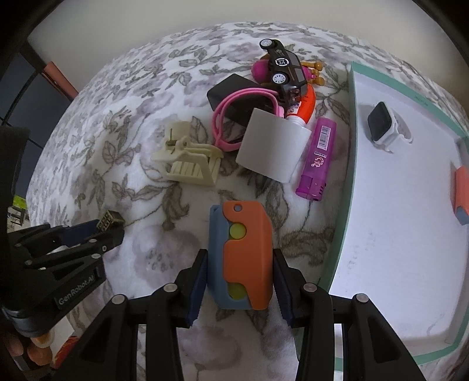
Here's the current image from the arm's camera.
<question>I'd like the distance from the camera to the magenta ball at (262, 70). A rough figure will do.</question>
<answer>15 cm</answer>
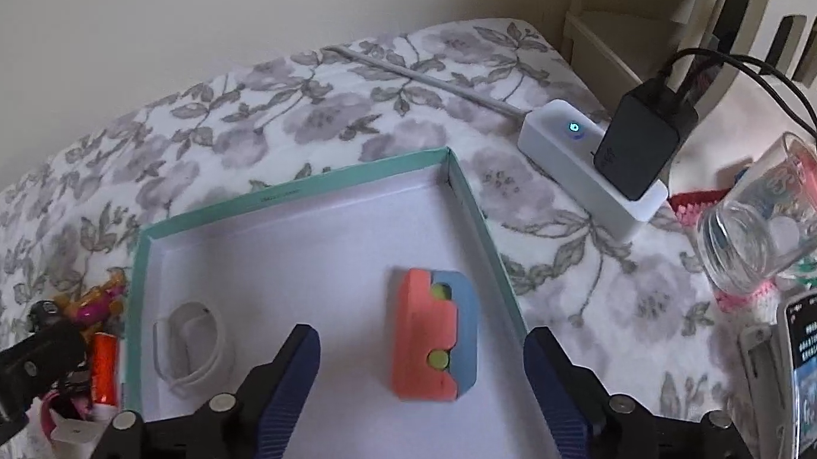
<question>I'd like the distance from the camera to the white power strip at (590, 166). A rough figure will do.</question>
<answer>23 cm</answer>
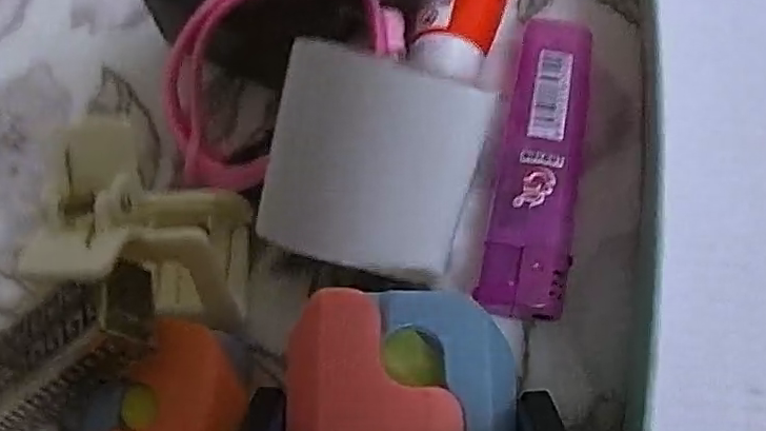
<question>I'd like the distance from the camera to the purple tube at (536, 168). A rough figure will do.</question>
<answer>15 cm</answer>
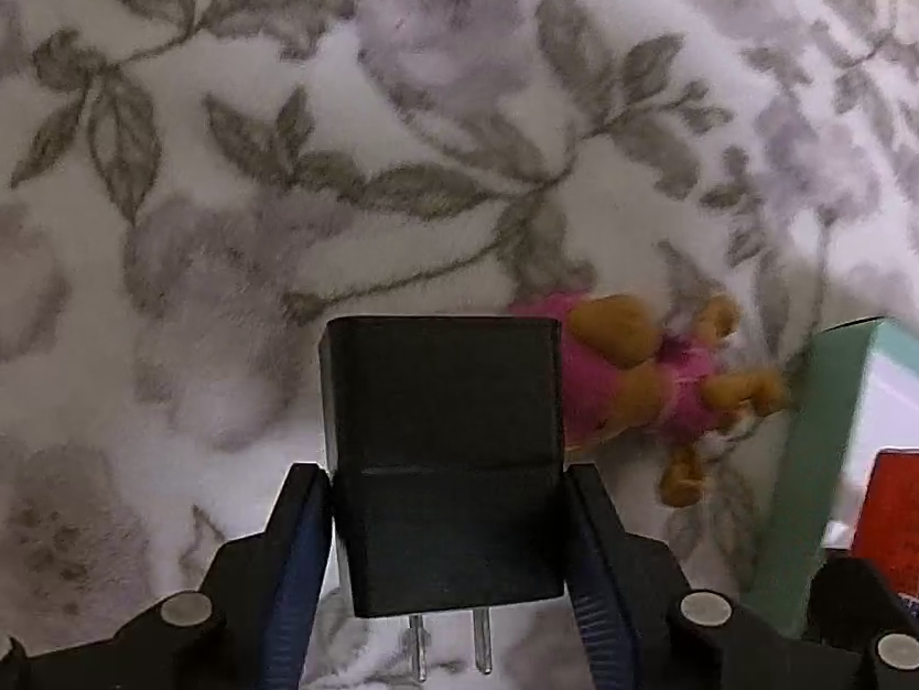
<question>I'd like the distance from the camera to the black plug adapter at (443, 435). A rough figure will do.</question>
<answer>11 cm</answer>
